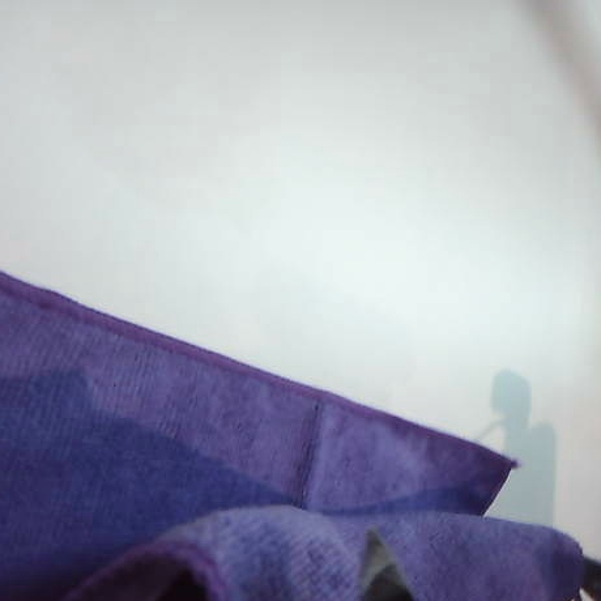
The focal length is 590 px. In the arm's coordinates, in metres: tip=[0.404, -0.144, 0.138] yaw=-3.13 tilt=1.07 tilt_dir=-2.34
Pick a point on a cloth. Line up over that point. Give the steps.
Cloth: at (122, 433)
Spot straight below the gripper: (28, 494)
Gap right in the image ~ 0.024 m
Gap up in the image ~ 0.016 m
Image right, in the arm's axes = (cos(yaw), sin(yaw)) = (cos(-3.13), sin(-3.13)) = (-1.000, -0.012)
Image up, in the arm's axes = (-sin(yaw), cos(yaw)) = (0.012, -1.000)
Move = gap right * image right + gap up * image up = 0.024 * (-1.000, -0.012) + 0.016 * (0.012, -1.000) = (-0.024, -0.016) m
Goal = tip + move = (0.404, -0.144) + (-0.024, -0.016) = (0.380, -0.160) m
Distance to move = sqrt((-0.024)**2 + (-0.016)**2) = 0.029 m
Lined up already (within 0.02 m)? 0.029 >= 0.02, so no
